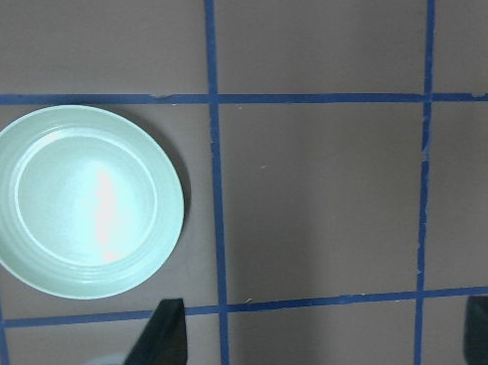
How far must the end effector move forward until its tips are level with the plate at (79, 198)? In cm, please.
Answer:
Roughly 31 cm ahead of the tips.
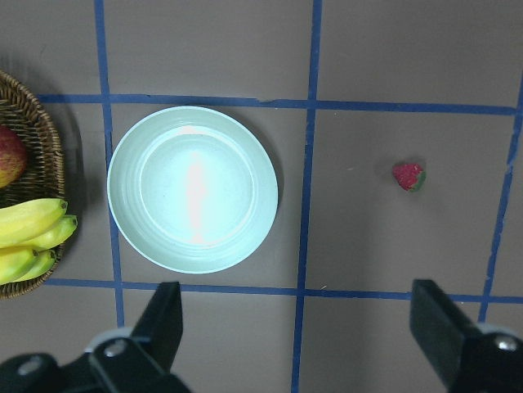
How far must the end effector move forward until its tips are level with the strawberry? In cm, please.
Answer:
Roughly 28 cm ahead of the tips.
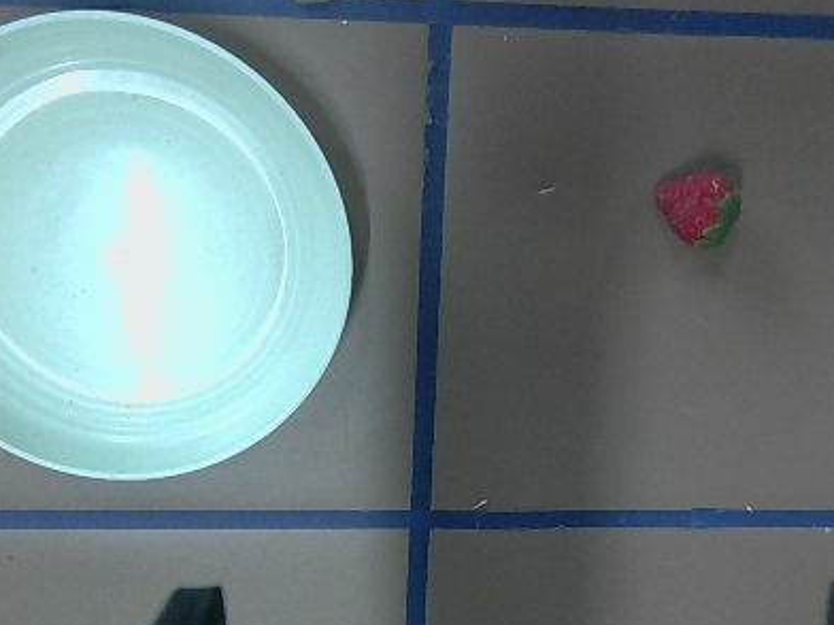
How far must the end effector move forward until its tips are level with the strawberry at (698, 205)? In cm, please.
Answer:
Roughly 28 cm ahead of the tips.
